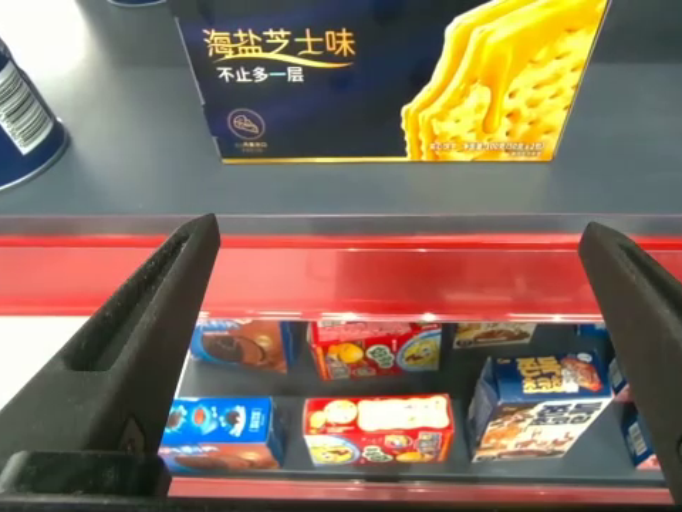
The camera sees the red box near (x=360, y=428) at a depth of 45.5 cm.
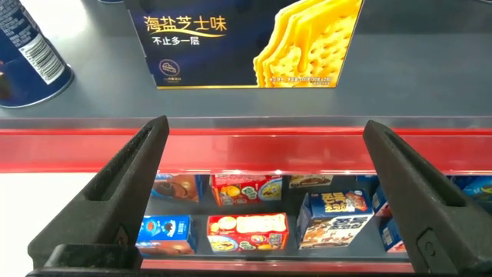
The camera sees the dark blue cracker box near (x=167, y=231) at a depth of 45.7 cm.
